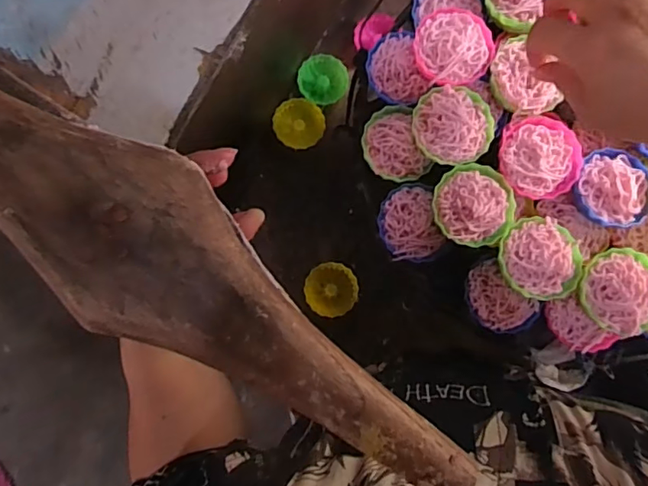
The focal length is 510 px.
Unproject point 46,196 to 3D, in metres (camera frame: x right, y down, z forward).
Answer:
(-0.095, -0.016, 0.179)

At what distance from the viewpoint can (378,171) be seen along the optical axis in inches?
15.65

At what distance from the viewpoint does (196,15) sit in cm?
40.6

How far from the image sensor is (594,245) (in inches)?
15.64

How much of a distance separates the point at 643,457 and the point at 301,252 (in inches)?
15.79

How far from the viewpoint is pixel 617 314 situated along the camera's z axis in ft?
1.185

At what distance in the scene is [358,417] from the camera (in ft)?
0.627

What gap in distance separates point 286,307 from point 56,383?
1.304m

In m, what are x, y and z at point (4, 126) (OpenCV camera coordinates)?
(-0.109, -0.040, 0.179)

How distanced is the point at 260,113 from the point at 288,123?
0.048 m

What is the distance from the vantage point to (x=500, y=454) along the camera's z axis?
1.011 feet

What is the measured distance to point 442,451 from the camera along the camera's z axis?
196mm

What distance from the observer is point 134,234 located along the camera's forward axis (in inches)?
7.11

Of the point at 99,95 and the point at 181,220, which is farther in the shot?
the point at 99,95

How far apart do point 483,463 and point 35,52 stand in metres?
0.429

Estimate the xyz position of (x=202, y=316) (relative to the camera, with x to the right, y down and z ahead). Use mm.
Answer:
(-43, 26, 183)

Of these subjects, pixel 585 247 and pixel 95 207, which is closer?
pixel 95 207

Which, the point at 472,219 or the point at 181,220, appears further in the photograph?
the point at 472,219

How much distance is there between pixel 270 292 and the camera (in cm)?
19.2

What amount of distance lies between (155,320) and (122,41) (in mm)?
301

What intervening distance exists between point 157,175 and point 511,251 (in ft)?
0.882
